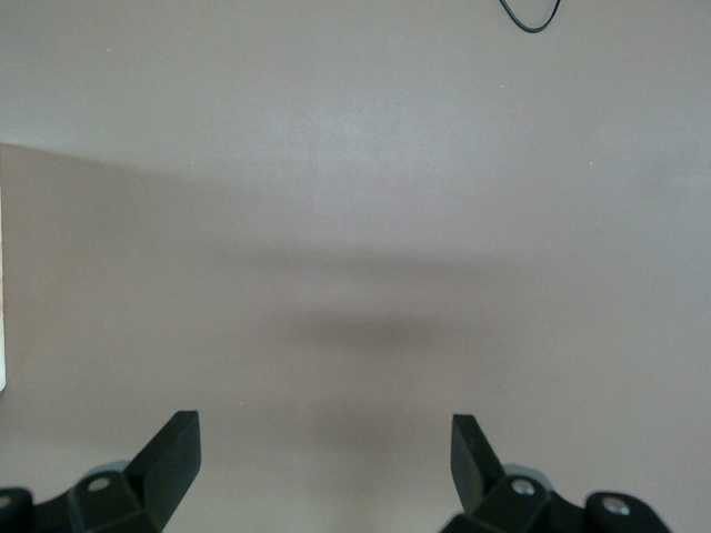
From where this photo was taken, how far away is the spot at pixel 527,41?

0.522 m.

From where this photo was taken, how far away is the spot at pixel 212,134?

0.539 m.

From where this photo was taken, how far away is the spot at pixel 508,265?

0.570 m.

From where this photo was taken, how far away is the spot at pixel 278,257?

0.567 m.

